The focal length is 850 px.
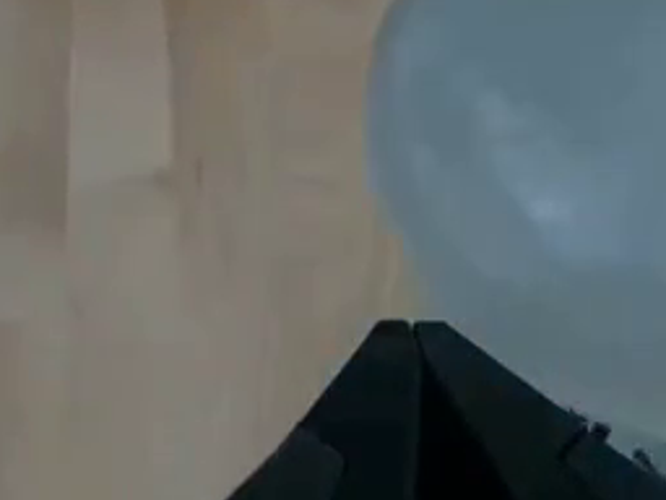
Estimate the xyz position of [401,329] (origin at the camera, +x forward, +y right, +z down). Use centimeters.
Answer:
(10.5, 0.8, 1.0)

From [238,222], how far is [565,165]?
0.197 metres

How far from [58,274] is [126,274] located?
1.00 inches

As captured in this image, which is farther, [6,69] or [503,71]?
[6,69]

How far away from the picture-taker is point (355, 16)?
35.5 cm

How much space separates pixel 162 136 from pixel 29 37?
9.2cm

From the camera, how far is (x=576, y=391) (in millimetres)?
119

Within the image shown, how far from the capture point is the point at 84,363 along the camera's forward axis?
0.287 metres

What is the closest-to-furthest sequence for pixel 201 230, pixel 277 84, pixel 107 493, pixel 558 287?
pixel 558 287, pixel 107 493, pixel 201 230, pixel 277 84

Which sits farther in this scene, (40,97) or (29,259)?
(40,97)

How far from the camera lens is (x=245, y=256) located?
30.1 cm

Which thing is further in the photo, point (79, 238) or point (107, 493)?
point (79, 238)

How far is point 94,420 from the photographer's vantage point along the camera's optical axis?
0.276 meters

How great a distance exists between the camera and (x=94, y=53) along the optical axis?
1.185 ft

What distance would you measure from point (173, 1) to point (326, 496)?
13.48 inches

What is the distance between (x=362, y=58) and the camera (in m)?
0.342

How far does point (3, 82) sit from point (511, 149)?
29.1cm

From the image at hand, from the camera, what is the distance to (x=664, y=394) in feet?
0.382

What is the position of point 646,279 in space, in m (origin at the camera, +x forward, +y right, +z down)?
(0.117, 0.043, 0.004)

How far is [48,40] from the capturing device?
369 mm

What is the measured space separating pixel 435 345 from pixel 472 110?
47 mm

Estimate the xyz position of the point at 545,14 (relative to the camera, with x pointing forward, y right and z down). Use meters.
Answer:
(0.128, 0.032, -0.036)

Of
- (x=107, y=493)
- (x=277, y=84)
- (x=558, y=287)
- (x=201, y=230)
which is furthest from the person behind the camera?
(x=277, y=84)
